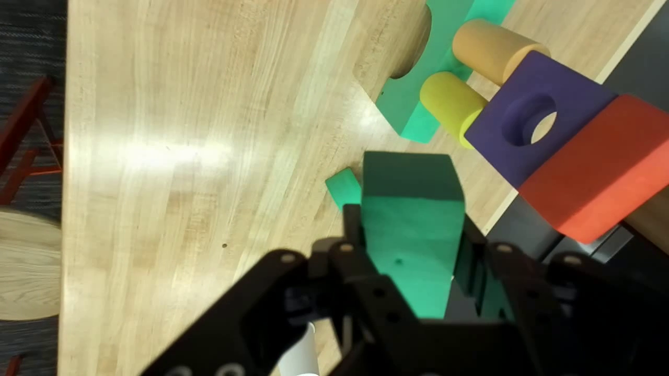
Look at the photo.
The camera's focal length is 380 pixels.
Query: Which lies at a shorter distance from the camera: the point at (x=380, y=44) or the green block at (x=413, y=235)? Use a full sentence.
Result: Comparing the point at (x=380, y=44) with the green block at (x=413, y=235), the nearer to the camera is the green block at (x=413, y=235).
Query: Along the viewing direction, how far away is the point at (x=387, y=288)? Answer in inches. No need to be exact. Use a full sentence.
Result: From where the picture was taken, the point at (x=387, y=288) is about 4 inches away.
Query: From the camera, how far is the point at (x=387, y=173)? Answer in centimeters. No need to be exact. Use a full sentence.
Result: From the viewpoint of this photo, the point at (x=387, y=173) is 16 centimeters away.
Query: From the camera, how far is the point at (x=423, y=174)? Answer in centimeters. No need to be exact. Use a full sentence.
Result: Looking through the camera, the point at (x=423, y=174) is about 16 centimeters away.
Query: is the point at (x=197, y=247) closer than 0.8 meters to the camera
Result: Yes
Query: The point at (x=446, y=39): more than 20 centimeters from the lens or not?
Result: Yes
